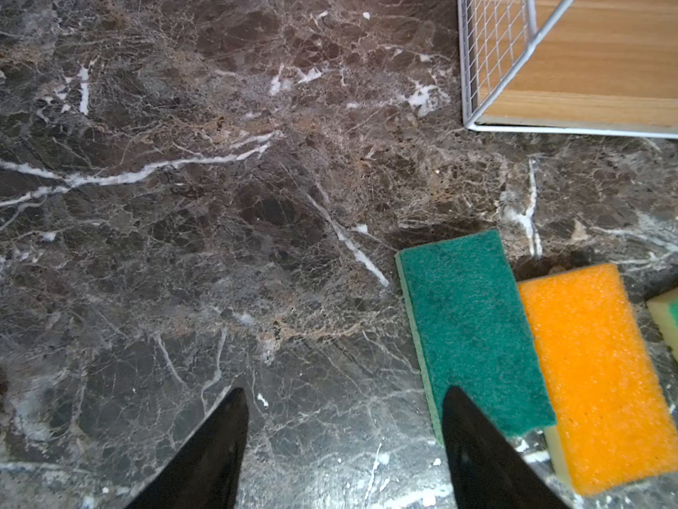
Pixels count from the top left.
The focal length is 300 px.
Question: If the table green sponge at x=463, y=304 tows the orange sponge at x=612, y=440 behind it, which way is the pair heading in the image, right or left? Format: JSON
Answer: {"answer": "left"}

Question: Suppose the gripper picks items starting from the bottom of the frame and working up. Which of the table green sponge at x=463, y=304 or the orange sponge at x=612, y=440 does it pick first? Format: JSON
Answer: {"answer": "the orange sponge"}

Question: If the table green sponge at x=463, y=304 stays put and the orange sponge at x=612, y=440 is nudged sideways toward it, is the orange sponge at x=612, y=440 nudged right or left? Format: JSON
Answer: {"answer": "left"}

